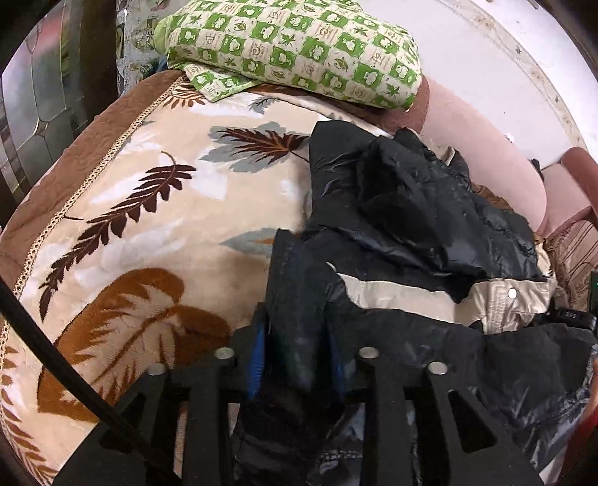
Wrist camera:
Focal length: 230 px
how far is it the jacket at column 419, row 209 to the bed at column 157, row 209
0.239m
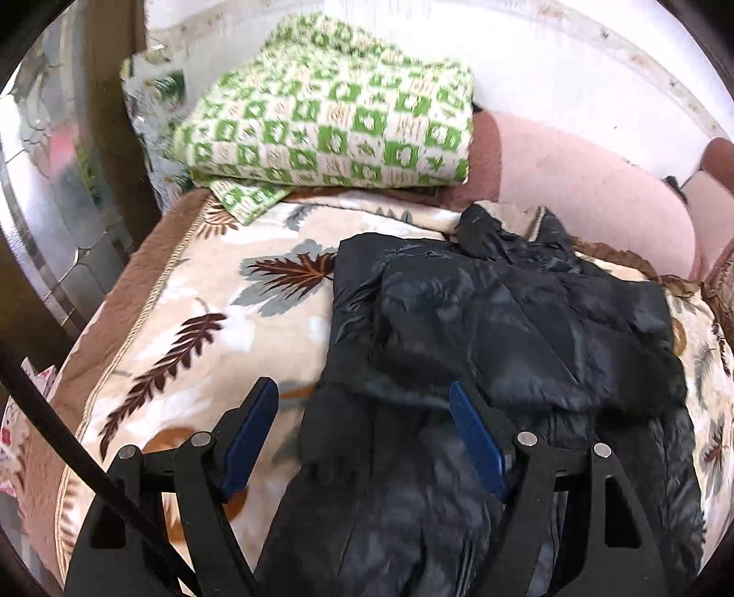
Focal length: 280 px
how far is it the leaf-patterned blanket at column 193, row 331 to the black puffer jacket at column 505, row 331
0.333m
